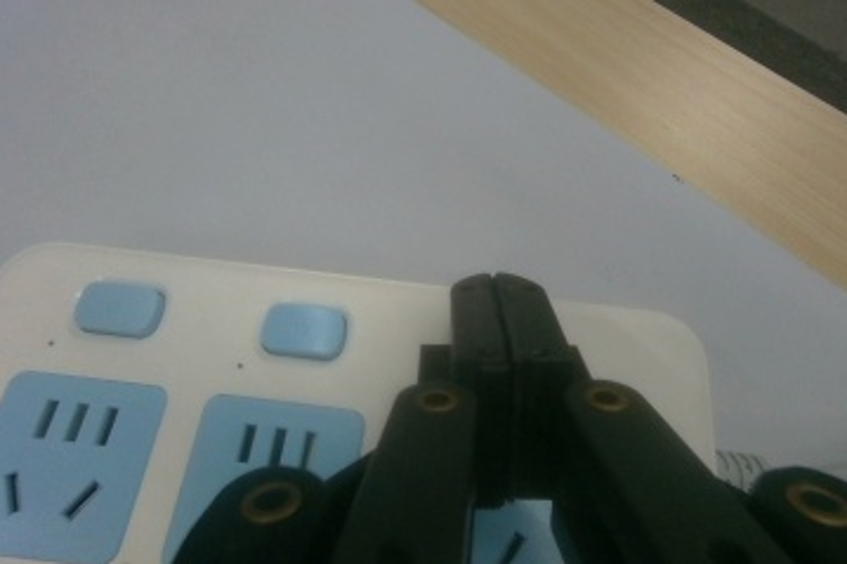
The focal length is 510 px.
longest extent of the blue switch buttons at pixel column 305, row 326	1.8 cm
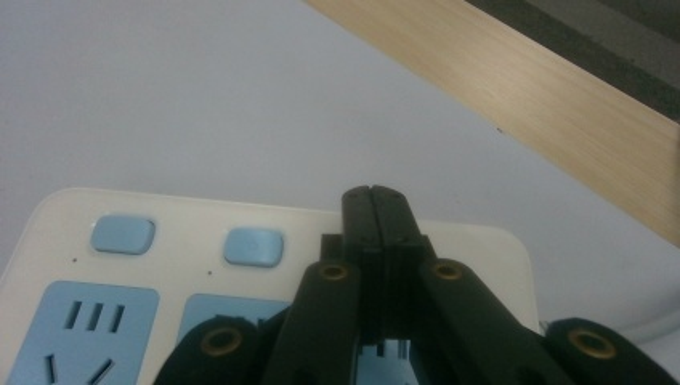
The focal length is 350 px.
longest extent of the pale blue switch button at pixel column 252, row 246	1.9 cm
